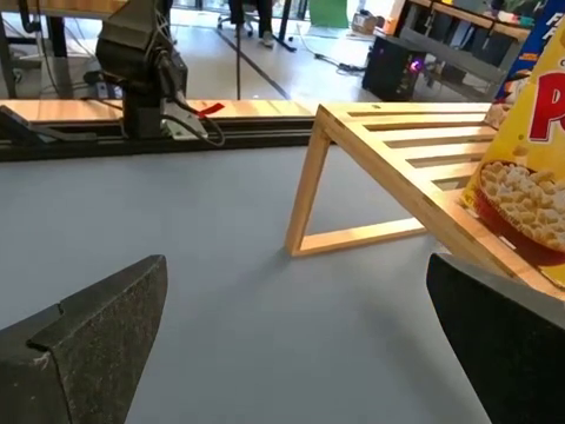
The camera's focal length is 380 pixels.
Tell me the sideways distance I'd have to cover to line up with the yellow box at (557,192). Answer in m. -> Right by 0.122 m
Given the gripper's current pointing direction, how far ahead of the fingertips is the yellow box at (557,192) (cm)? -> 7.0 cm
